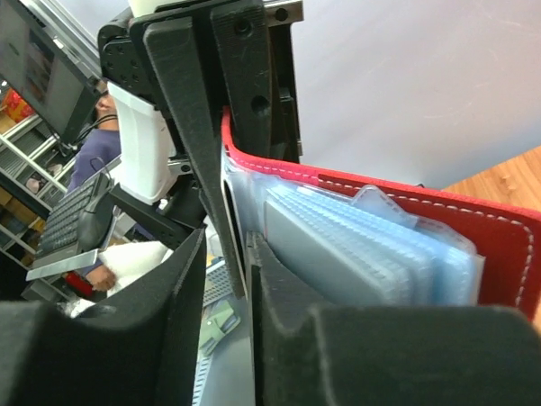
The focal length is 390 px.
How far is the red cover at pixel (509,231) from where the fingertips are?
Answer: 0.090m
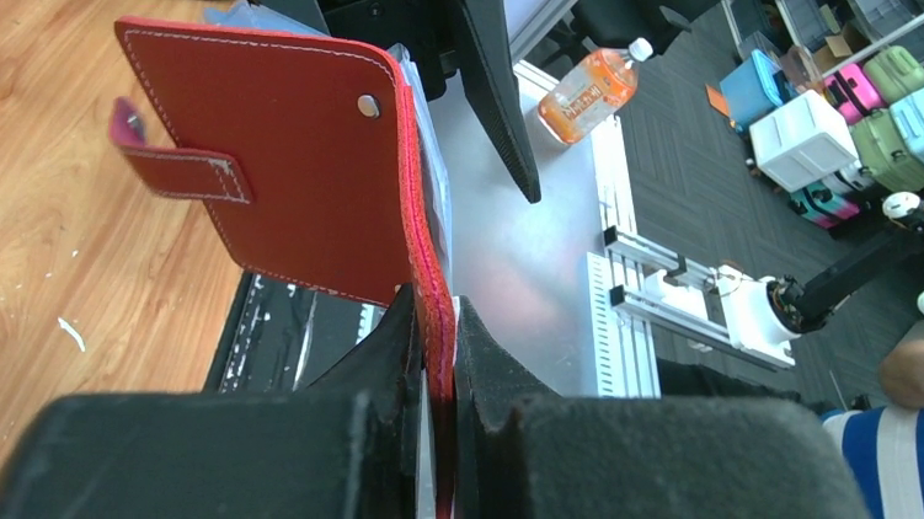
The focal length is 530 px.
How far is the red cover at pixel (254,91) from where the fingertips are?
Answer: 0.072m
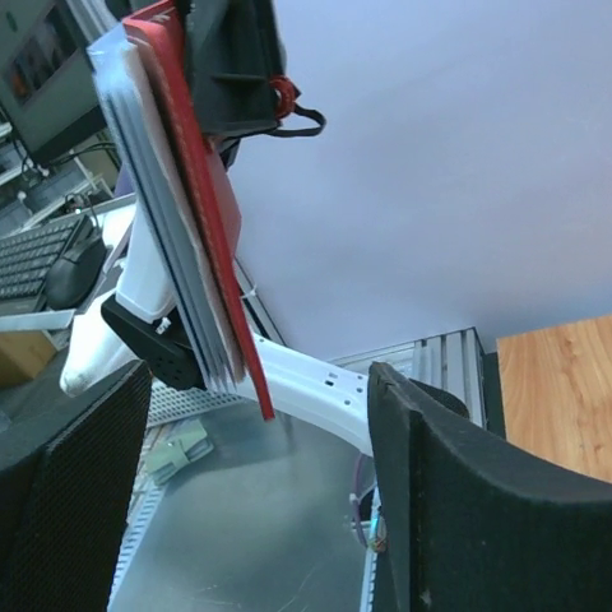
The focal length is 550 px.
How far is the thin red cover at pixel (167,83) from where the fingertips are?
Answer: 0.133m
